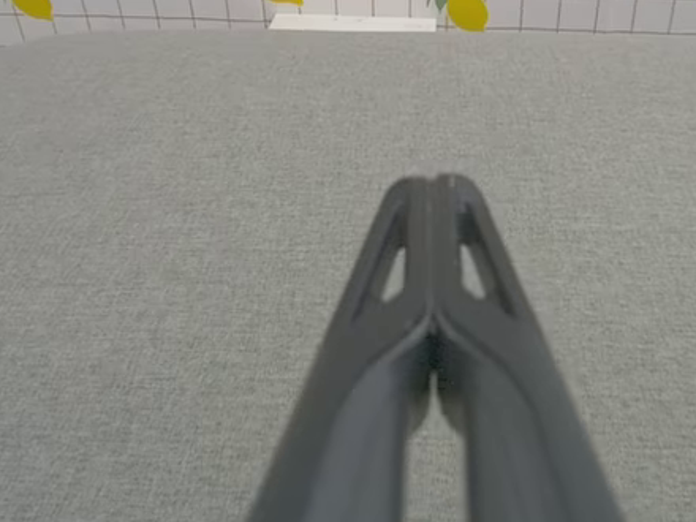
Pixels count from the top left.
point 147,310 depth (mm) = 313
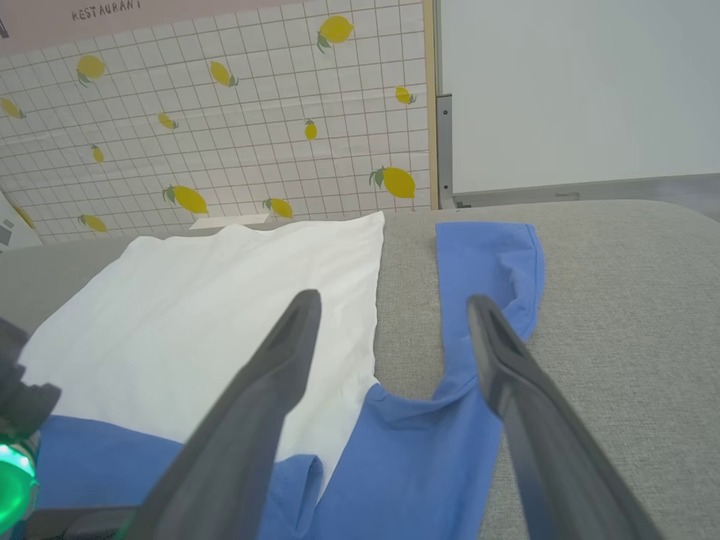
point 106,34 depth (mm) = 838
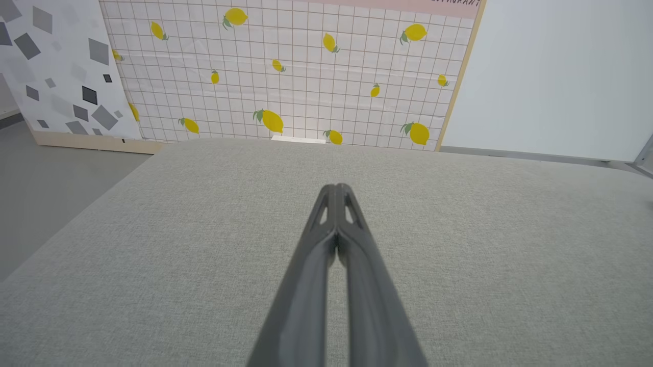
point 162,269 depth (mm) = 245
